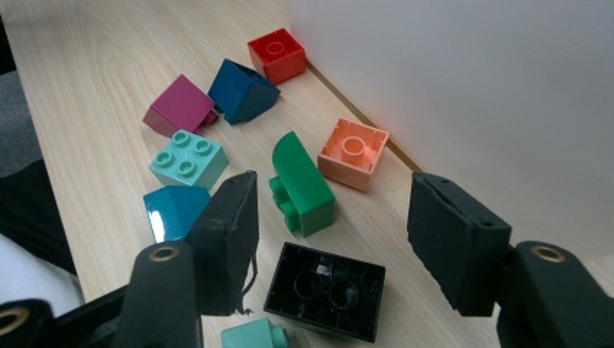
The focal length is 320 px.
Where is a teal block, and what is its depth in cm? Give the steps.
Pixel: (190, 163)
Edges: (166, 146), (215, 180)
Apparent span = √((215 - 166)² + (180 - 146)²) = 60 px
Real span ≈ 3.5 cm
Depth = focal length · real span / apparent span = 320 · 3.5 / 60 = 18.7 cm
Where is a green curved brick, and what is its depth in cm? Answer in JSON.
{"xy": [303, 197], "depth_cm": 15.3}
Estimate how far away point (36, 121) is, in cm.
23.0
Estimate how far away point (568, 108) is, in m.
0.095
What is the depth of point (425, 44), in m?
0.129
